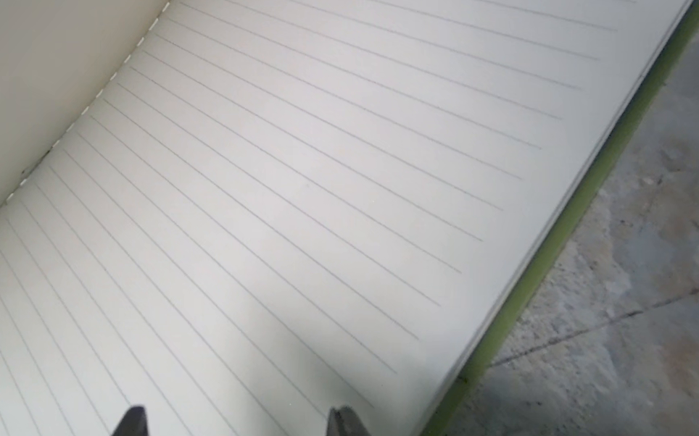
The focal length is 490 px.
**Question:** From where this photo was taken, how far away is the surface at <644, 427>? Write numbers in words.
**Answer:** five inches

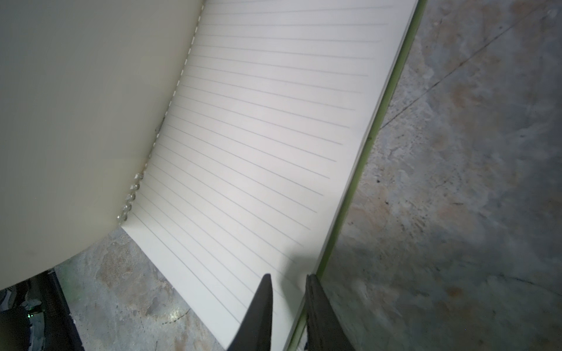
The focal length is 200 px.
**Question:** From where this photo was taken, how far away is the surface at <169, 287>? Write numbers in words.
**Answer:** six inches

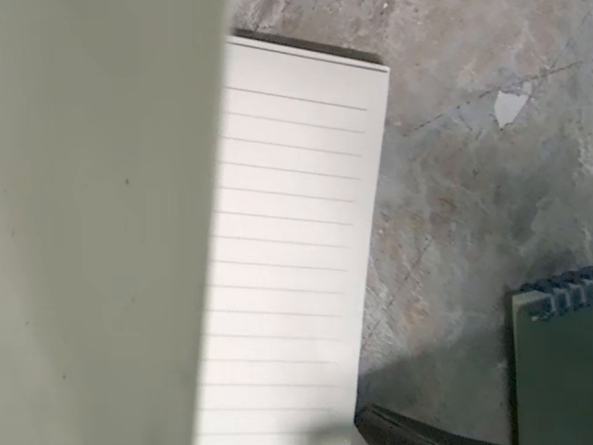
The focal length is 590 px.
**Question:** From where this photo was taken, how far away is the surface at <524, 305>? Write numbers in words.
**Answer:** twelve inches

